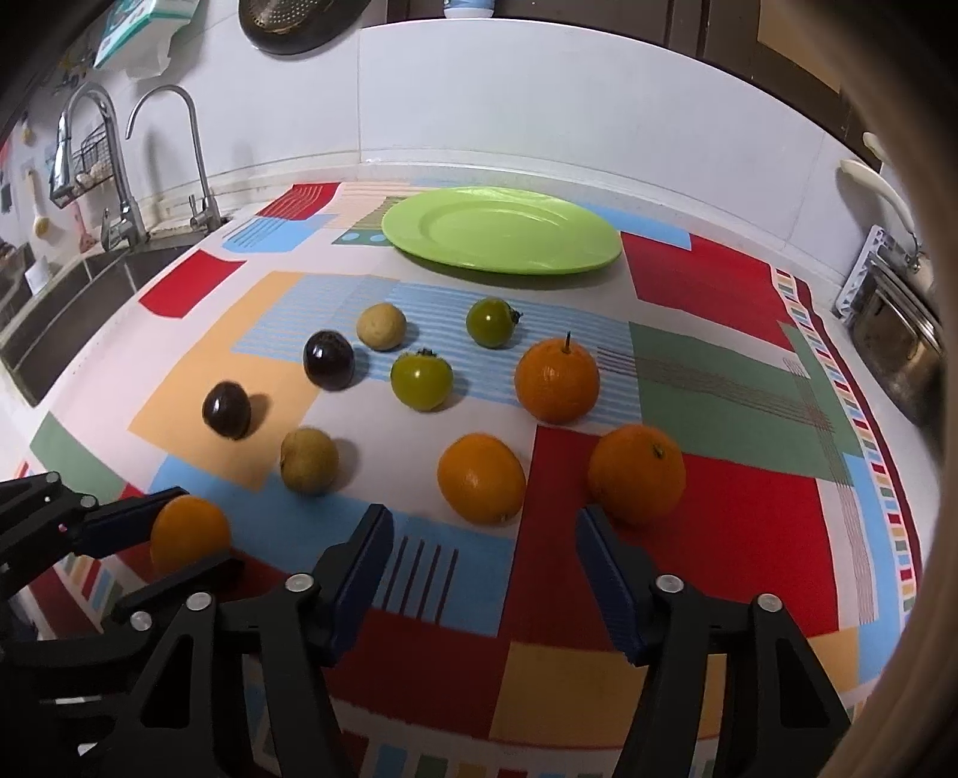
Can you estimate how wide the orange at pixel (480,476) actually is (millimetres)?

30 mm.

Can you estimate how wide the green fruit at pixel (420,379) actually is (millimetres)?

29 mm.

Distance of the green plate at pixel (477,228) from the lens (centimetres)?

32 cm.

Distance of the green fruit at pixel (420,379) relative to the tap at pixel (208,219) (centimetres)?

50 cm.

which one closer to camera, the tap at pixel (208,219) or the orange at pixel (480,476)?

The orange.

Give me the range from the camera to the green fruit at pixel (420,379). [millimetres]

161 mm.

